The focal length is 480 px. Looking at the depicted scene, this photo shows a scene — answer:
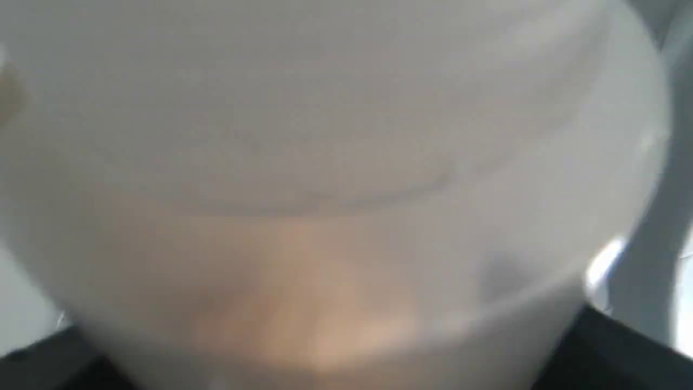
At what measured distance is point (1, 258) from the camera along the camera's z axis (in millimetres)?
202

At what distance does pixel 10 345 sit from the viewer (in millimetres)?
206

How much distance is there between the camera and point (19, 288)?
0.21m
